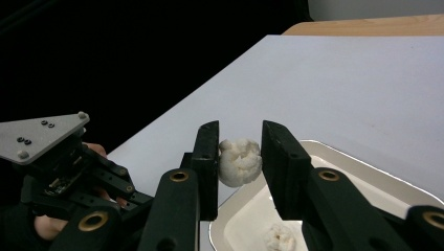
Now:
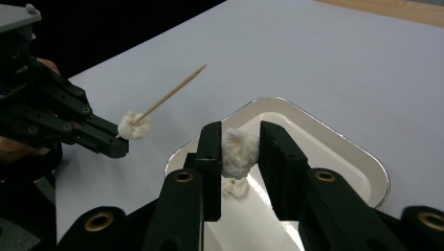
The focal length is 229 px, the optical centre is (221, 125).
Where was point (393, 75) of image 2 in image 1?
[432, 96]
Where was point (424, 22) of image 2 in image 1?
out of view
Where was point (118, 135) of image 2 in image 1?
hidden
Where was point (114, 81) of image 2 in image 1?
[156, 144]
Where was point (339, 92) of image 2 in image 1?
[375, 124]
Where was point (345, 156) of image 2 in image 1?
[396, 195]
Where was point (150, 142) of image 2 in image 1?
hidden
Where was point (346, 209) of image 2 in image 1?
on the gripper
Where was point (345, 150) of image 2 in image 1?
[394, 188]
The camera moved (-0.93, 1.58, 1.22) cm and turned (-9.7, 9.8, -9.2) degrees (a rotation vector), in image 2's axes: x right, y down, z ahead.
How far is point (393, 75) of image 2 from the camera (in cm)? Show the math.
Match in image 1: (432, 96)
Lens distortion: small
Without the rotation = (432, 96) rotated by (9.7, -9.8, 9.2) degrees = (377, 90)
Parallax in x = 377 - 393 = -16 px
Pixels from centre = 377 - 221 = 156 px
Depth = (focal length * move right - pixels from centre * move ahead) / parallax = (229 * (-0.93) - 156 * 1.22) / (-16) = (-212.97 - 190.32) / (-16) = -403.29 / (-16) = 25.2 cm
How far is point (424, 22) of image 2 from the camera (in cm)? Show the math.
Match in image 1: out of view, so can't triangulate
Estimated depth ~ 30.9 cm
